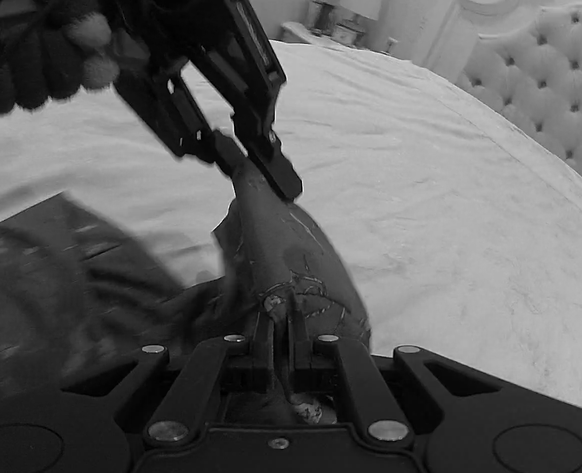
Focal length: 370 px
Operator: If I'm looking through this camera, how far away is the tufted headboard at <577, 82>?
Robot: 90.3 cm
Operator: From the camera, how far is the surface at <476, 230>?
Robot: 59.3 cm
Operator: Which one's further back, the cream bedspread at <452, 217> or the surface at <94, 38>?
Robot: The cream bedspread at <452, 217>
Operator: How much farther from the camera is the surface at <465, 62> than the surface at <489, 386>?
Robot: 109.6 cm
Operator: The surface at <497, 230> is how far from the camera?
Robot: 61.7 cm
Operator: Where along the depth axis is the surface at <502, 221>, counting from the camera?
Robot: 65.2 cm
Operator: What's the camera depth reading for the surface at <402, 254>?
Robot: 48.0 cm
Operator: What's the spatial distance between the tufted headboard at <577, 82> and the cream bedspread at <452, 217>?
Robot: 91.0 cm
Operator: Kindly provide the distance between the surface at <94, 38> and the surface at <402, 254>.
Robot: 42.8 cm
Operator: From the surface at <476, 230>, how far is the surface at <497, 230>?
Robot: 6.4 cm
